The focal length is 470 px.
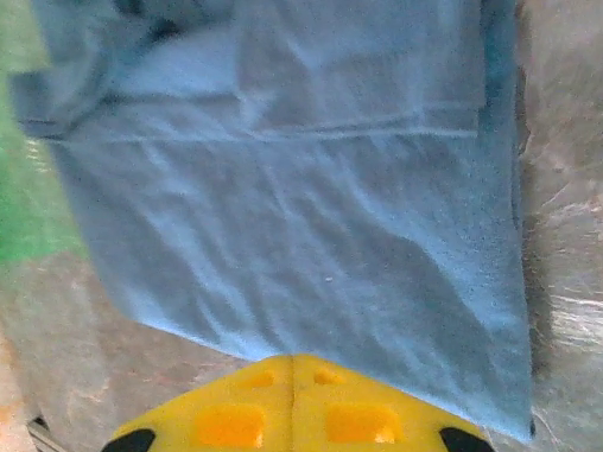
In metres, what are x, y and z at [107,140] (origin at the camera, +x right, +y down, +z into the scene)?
(-0.100, -0.044, 0.236)

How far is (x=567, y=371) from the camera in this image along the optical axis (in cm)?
16.3

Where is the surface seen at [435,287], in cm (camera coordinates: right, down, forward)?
(4.6, 2.1, 16.2)

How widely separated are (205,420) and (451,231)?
0.106 meters

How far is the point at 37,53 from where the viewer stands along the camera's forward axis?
0.281 metres

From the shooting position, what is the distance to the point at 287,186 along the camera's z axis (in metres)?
0.190

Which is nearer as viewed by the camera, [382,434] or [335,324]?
[382,434]

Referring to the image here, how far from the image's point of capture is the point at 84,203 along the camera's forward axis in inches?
10.49

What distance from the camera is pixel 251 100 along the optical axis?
0.165 metres

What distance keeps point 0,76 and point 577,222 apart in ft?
1.197

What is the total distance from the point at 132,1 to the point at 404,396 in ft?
0.657

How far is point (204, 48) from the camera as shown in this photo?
6.77 inches

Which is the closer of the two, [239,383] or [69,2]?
[239,383]

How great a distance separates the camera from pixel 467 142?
0.140 meters

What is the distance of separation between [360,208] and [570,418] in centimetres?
10.6

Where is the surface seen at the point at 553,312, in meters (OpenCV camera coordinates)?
(0.085, 0.029, 0.158)

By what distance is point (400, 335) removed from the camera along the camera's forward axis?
0.175 meters

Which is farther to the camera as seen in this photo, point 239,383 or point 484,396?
point 484,396

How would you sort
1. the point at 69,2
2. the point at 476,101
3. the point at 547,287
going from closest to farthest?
the point at 476,101 → the point at 547,287 → the point at 69,2

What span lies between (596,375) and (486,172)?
3.18 inches

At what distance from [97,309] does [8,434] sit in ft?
1.449

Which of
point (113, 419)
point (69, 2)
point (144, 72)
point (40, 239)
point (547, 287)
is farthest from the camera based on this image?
point (113, 419)

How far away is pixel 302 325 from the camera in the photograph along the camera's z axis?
0.204 metres
